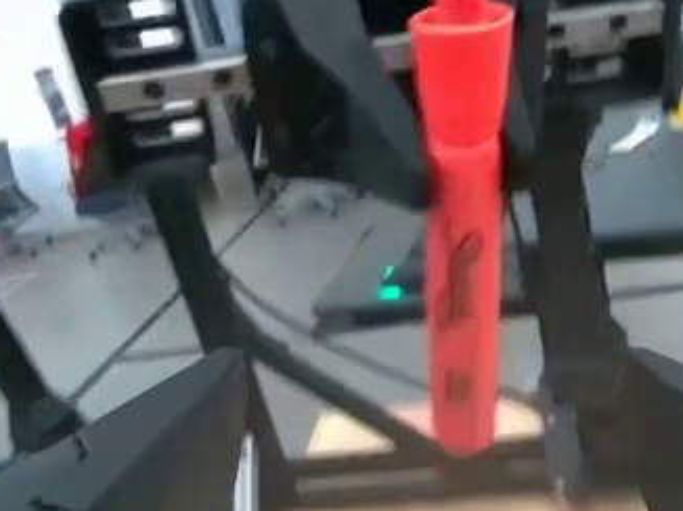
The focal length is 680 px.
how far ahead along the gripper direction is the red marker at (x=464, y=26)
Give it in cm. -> 3.8 cm
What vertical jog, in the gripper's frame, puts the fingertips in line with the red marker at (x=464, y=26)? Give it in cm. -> up 5.3 cm
